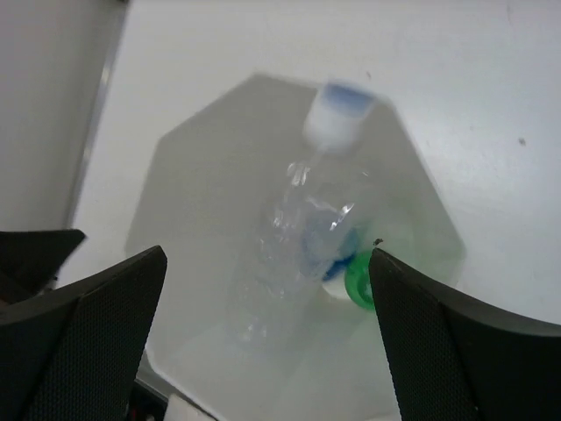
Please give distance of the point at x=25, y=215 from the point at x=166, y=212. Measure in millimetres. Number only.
609
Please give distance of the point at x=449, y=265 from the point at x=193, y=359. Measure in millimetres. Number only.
323
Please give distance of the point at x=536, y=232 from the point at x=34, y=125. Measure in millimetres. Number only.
842
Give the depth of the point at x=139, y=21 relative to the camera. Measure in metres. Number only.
0.668
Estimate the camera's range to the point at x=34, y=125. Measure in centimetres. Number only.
66.2
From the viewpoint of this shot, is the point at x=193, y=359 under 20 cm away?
no
